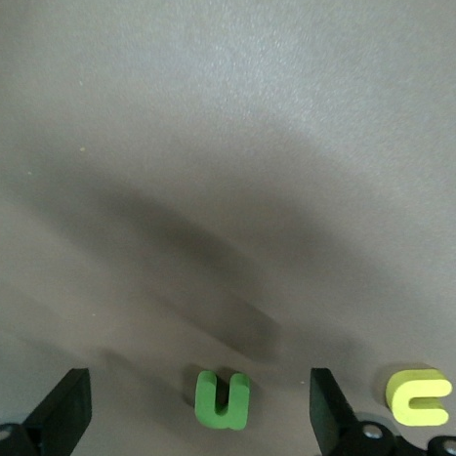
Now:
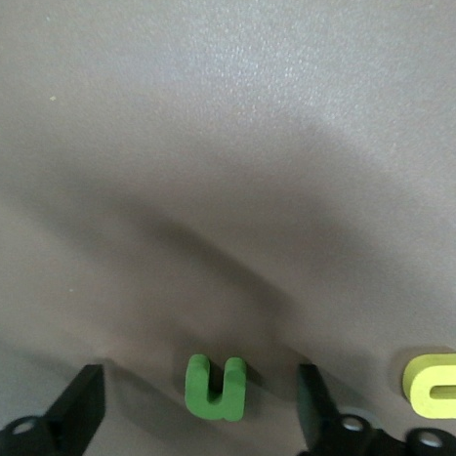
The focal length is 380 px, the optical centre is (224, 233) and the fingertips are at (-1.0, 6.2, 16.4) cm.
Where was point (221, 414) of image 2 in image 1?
[226, 424]
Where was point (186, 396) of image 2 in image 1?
[196, 407]
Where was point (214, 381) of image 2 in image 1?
[220, 394]
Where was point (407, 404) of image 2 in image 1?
[389, 413]
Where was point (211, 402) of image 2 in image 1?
[218, 413]
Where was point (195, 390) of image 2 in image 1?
[204, 401]
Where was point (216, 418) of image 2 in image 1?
[222, 427]
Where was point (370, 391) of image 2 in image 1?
[357, 401]
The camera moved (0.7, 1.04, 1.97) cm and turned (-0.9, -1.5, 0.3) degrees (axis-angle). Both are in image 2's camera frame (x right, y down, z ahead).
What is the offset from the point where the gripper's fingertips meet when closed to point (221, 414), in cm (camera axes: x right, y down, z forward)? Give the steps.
Match in image 1: (226, 424)
Lens distortion: small
Without the rotation = (226, 424) rotated by (0.9, 1.5, -0.3) degrees = (237, 417)
Disparity in x = 237 − 221 = 16 px
Pixels from centre = 237 − 224 = 13 px
Depth = (focal length × move right − pixels from centre × move ahead) / disparity = (380 × 0.7 − 13 × 1.97) / 16 = (266 − 25.61) / 16 = 240.39 / 16 = 15.0 cm
Right of the camera = (x − centre x) × depth / focal length = (221 − 224) × 15.0 / 380 = -0.1 cm
Down from the camera = (y − centre y) × depth / focal length = (414 − 233) × 15.0 / 380 = 7.1 cm
Offset = (right, down, depth) − fingertips = (-0.1, 7.1, 15.0) − (-1.0, 6.2, 16.4) = (0.9, 0.9, -1.4) cm
Between the fingers? yes
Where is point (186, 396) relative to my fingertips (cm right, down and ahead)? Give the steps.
Match in image 1: (196, 407)
Lens distortion: small
Without the rotation = (196, 407) rotated by (0.9, 1.5, -0.3) degrees = (207, 400)
Disparity in x = 207 − 186 = 21 px
Pixels from centre = 207 − 224 = -17 px
Depth = (focal length × move right − pixels from centre × move ahead) / disparity = (380 × 0.7 − (-17) × 1.97) / 21 = (266 − (-33.49)) / 21 = 299.49 / 21 = 14.3 cm
Right of the camera = (x − centre x) × depth / focal length = (186 − 224) × 14.3 / 380 = -1.4 cm
Down from the camera = (y − centre y) × depth / focal length = (396 − 233) × 14.3 / 380 = 6.1 cm
Offset = (right, down, depth) − fingertips = (-1.4, 6.1, 14.3) − (-1.0, 6.2, 16.4) = (-0.4, -0.1, -2.1) cm
Between the fingers? yes
